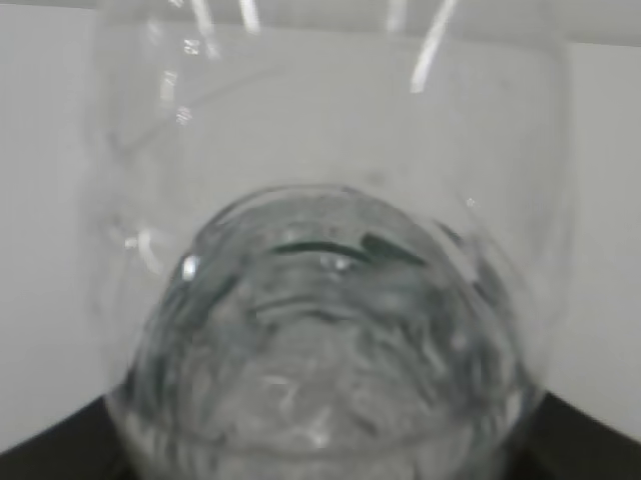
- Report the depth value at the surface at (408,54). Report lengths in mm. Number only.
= 356
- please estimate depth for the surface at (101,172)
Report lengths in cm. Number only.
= 25.0
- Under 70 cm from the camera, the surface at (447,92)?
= yes
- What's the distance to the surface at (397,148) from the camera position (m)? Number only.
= 0.272
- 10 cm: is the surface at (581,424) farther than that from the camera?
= no
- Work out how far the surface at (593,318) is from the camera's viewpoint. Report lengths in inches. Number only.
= 7.3
